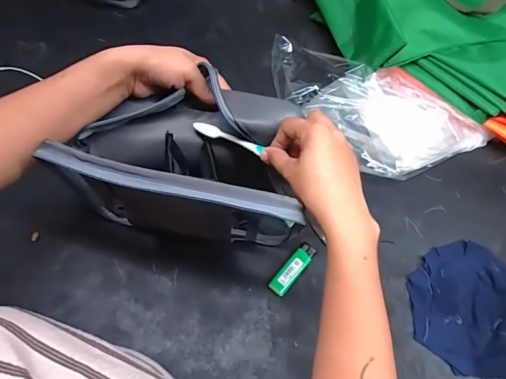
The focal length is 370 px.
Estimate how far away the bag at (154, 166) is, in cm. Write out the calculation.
Opposite edges: (35, 156), (297, 199)
Physical size: about 31.7 cm
Size in the image = sqrt((297 - 35)^2 + (199 - 156)^2) = 266 px
Distance = focal length * physical size / size in the image = 370 * 31.7 / 266 = 44.1 cm
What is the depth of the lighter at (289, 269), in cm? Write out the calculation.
Opposite edges: (310, 245), (273, 291)
Physical size: about 8.1 cm
Size in the image = sqrt((310 - 273)^2 + (291 - 245)^2) = 59 px
Distance = focal length * physical size / size in the image = 370 * 8.1 / 59 = 50.8 cm
